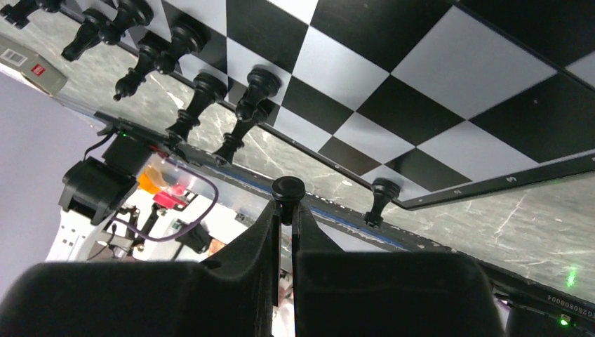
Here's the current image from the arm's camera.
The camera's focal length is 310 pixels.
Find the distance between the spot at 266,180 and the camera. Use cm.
39.4 cm
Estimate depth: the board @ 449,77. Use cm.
9.2 cm
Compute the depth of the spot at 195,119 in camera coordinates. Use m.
0.164 m
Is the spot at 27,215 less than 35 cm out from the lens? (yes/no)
no
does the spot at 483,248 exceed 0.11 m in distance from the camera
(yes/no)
yes
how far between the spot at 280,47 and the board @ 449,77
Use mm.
62 mm
